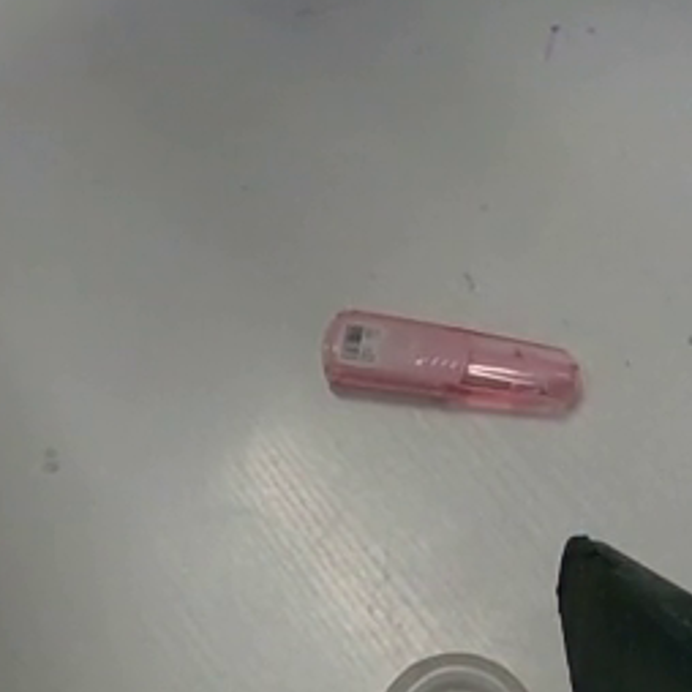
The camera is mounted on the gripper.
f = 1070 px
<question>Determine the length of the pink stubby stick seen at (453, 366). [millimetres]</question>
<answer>Approx. 86 millimetres.</answer>
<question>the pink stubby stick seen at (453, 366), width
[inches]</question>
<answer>Approx. 1.0 inches.</answer>
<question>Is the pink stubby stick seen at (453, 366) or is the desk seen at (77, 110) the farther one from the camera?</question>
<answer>The desk.</answer>
